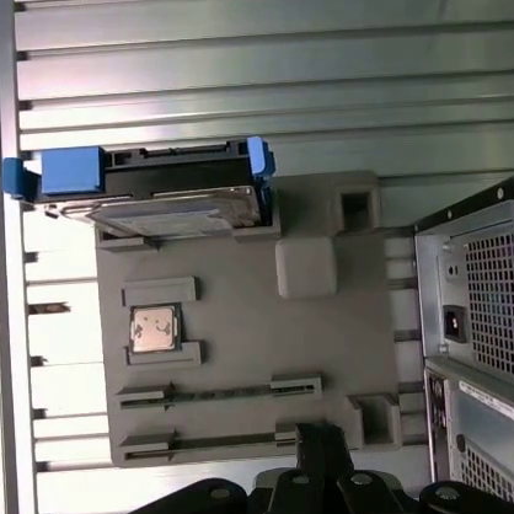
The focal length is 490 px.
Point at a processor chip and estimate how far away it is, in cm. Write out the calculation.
Location: (155, 324)
Endpoints: (130, 330), (177, 330)
Apparent size = 177 - 130 = 47 px
Actual size ≈ 3.4 cm
Depth = focal length × actual size / apparent size = 490 × 3.4 / 47 = 35.4 cm
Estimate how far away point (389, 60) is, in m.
0.384
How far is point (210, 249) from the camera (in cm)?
36.6
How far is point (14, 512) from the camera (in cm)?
36.6
